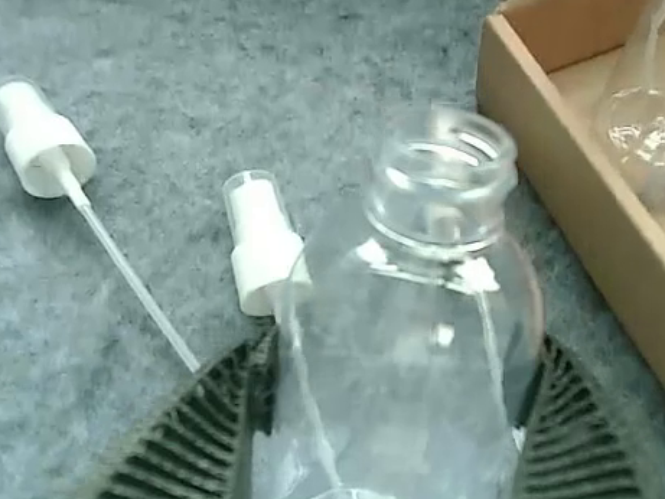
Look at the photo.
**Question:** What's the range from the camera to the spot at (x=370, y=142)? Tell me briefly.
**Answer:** The depth of the spot at (x=370, y=142) is 8.8 inches.

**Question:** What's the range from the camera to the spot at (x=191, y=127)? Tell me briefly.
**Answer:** The depth of the spot at (x=191, y=127) is 9.1 inches.

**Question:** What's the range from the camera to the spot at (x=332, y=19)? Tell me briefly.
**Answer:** The depth of the spot at (x=332, y=19) is 9.8 inches.

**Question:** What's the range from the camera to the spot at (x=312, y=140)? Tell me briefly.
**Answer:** The depth of the spot at (x=312, y=140) is 8.9 inches.

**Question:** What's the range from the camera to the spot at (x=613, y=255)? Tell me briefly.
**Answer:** The depth of the spot at (x=613, y=255) is 6.8 inches.

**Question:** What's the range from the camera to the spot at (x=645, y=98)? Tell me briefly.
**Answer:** The depth of the spot at (x=645, y=98) is 8.4 inches.

